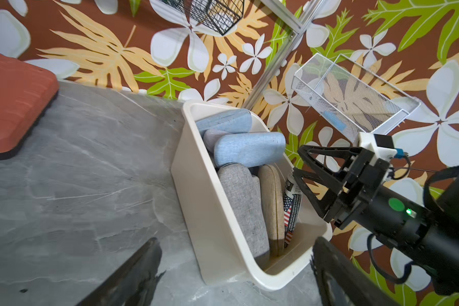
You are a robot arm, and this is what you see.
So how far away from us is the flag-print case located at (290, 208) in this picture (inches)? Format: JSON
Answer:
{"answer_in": 13.1}
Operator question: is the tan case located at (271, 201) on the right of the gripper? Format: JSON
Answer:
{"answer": true}
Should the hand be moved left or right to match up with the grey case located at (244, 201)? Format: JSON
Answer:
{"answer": "right"}
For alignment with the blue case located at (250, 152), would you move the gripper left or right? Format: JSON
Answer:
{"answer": "right"}
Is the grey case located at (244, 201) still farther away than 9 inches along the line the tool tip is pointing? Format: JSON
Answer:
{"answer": false}
